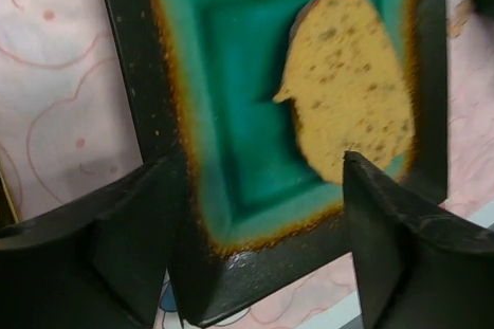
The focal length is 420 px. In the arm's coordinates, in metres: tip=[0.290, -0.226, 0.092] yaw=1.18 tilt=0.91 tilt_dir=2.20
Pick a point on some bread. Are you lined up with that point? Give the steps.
Bread: pixel (353, 89)
Where the gripper would land if lowered vertically: (194, 132)
Gap right in the picture: about 0.084 m
Gap up in the picture: about 0.019 m
Picture right, in the arm's axes = (cos(yaw), sin(yaw)) = (cos(1.18), sin(1.18)) = (0.381, 0.925)
Picture up, in the arm's axes = (-sin(yaw), cos(yaw)) = (-0.925, 0.381)
Move = gap right * picture right + gap up * picture up = 0.084 * (0.381, 0.925) + 0.019 * (-0.925, 0.381) = (0.014, 0.085) m
Goal = tip + move = (0.290, -0.226) + (0.014, 0.085) = (0.304, -0.141) m
Length of the move = sqrt(0.014^2 + 0.085^2) = 0.086 m
Lined up (within 0.02 m)? 0.086 >= 0.02, so no
